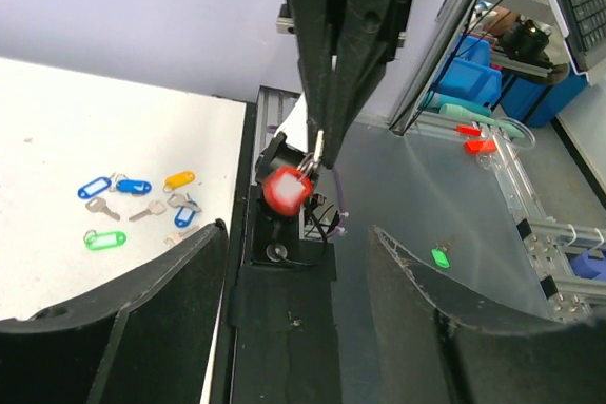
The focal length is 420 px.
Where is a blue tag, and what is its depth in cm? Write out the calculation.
Location: (100, 184)
Opposite edges: (78, 196), (109, 179)
Size in pixels = sqrt((109 - 78)**2 + (196 - 179)**2) = 35 px
Physical size ~ 4.8 cm
Depth = focal length * physical size / size in pixels = 420 * 4.8 / 35 = 57.6 cm
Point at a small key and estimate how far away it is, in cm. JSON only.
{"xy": [95, 205], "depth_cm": 58.0}
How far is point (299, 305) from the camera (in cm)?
56.3
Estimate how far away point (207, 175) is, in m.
0.67
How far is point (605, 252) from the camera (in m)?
0.81
